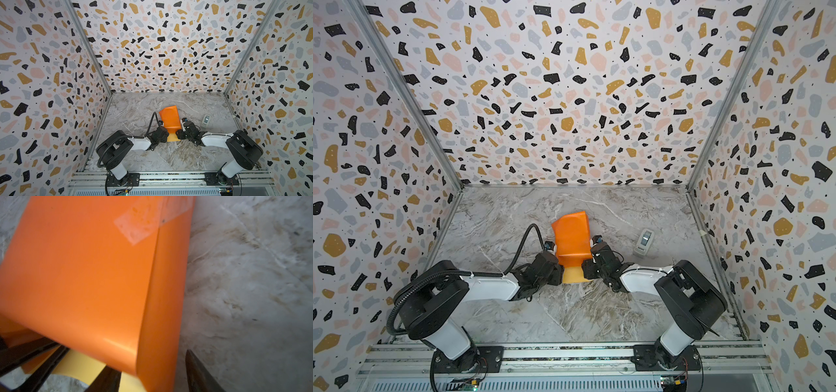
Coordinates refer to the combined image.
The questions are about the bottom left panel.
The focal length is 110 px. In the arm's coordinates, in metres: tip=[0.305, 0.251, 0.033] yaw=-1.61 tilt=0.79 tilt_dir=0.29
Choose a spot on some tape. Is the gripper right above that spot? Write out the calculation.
Tape: pixel (143, 221)
Where the gripper would land: (160, 351)
Gap right in the image ≈ 0.012 m, after correcting for the viewing angle (in raw pixels, the point is left of the landing spot)
Gap up in the image ≈ 0.072 m
Image right, in the arm's axes = (cos(yaw), sin(yaw)) = (cos(-1.61), sin(-1.61)) = (-0.039, -0.999)
Image up, in the arm's axes = (-sin(yaw), cos(yaw)) = (0.999, -0.039)
Move = gap right · image right + gap up · image up = 0.012 · (-0.039, -0.999) + 0.072 · (0.999, -0.039) = (0.071, -0.015) m
New position = tip + move = (0.305, 0.251) + (0.071, -0.015) = (0.376, 0.236) m
Length of the move = √(0.071² + (-0.015)²) = 0.073 m
Lined up (within 0.02 m)? 0.073 ≥ 0.02, so no
